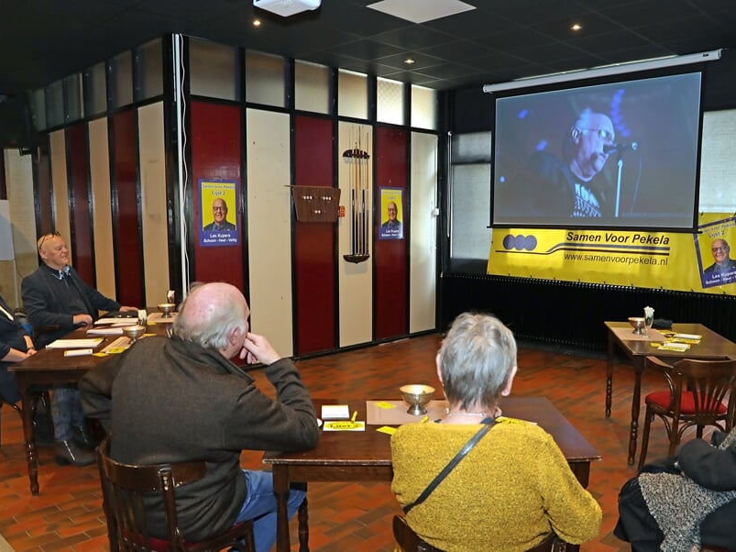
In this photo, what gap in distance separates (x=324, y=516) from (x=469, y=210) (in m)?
5.29

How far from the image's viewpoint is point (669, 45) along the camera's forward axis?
542 cm

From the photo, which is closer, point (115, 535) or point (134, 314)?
point (115, 535)

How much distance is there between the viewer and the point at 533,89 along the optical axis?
6761 mm

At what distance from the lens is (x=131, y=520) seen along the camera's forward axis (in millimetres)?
1815

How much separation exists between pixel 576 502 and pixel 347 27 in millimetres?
4630

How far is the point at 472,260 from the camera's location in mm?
7772

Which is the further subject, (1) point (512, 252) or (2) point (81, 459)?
(1) point (512, 252)

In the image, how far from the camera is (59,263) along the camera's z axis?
450 centimetres

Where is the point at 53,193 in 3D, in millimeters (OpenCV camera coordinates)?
(-4205, -1112, 8063)

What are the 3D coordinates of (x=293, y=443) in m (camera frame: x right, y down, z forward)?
(-0.24, 0.54, 1.92)

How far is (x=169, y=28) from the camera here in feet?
17.3

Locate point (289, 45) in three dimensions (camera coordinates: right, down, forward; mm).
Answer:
(-759, -2231, 5734)

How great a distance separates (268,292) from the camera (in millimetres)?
6245

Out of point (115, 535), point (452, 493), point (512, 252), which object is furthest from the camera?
point (512, 252)

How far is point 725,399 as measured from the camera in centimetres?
477

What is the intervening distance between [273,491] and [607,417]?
330 centimetres

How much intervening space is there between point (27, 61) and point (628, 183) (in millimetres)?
6597

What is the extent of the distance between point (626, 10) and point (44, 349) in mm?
4781

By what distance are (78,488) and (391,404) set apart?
2191mm

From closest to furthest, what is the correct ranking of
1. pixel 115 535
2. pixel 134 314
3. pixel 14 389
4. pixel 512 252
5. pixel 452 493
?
pixel 452 493, pixel 115 535, pixel 14 389, pixel 134 314, pixel 512 252

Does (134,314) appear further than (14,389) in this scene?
Yes

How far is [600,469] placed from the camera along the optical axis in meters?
3.63
